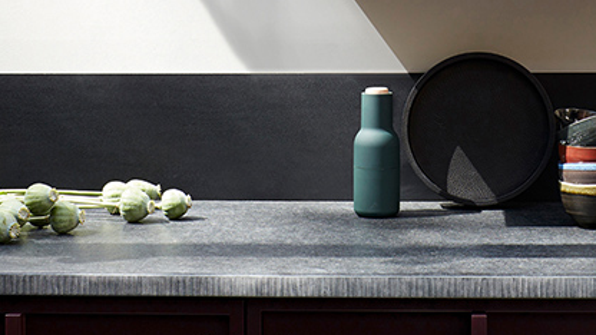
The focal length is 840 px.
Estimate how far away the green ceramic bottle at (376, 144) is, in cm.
183.5
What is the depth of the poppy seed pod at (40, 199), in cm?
166.1
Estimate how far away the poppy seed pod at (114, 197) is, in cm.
183.6
